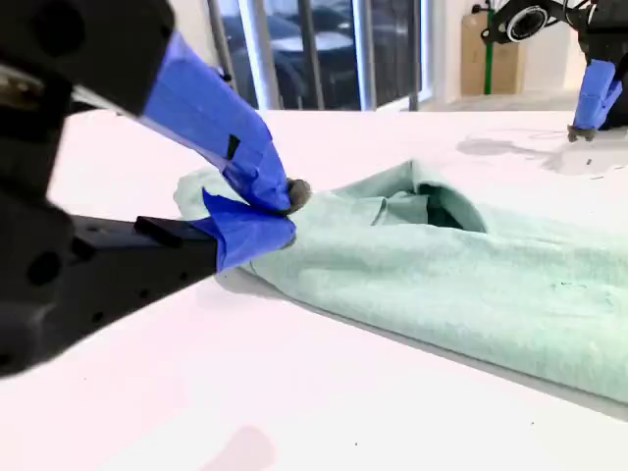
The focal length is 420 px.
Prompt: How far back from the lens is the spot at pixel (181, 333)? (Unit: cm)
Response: 16.2 centimeters

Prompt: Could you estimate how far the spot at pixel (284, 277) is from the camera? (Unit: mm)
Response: 176 millimeters

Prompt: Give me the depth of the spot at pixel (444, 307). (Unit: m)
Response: 0.144 meters

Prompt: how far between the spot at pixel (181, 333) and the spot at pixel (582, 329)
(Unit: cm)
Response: 13.5 centimeters

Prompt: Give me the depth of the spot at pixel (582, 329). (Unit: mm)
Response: 123 millimeters

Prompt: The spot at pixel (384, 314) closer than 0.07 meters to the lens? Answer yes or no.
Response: no

